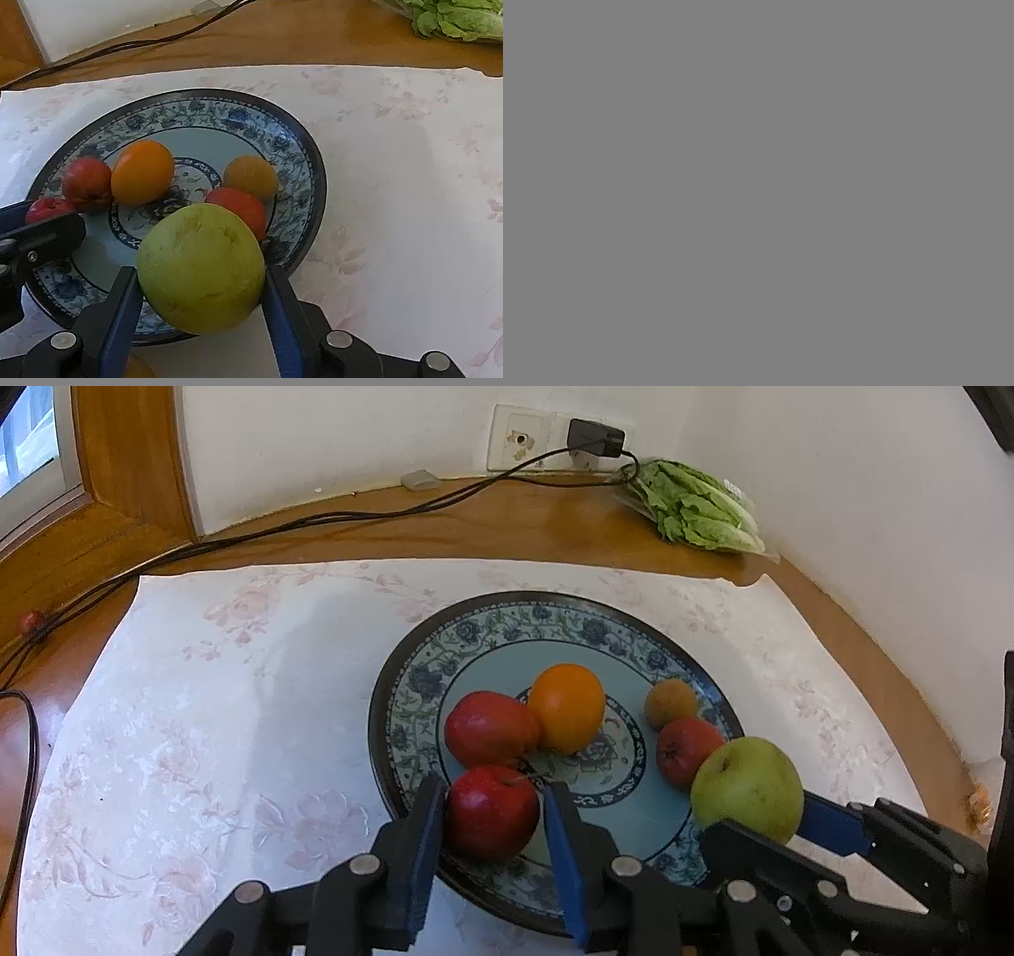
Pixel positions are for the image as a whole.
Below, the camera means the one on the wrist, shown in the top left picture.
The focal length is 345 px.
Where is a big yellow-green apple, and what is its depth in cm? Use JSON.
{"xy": [200, 266], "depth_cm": 10.0}
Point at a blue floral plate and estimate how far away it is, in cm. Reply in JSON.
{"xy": [292, 140], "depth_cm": 19.1}
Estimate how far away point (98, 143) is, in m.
0.23
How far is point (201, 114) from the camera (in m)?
0.23
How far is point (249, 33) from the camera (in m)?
0.36
